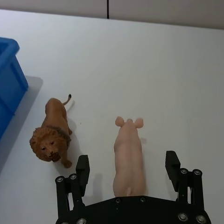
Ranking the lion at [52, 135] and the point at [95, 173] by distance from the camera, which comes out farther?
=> The point at [95, 173].
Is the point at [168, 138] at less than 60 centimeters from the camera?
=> Yes.
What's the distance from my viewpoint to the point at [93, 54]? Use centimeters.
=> About 35.0 centimeters.
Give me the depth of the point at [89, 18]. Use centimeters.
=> About 42.8 centimeters.
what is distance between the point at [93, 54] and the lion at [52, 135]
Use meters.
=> About 0.227 meters.
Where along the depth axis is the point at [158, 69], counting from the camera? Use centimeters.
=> About 32.7 centimeters.
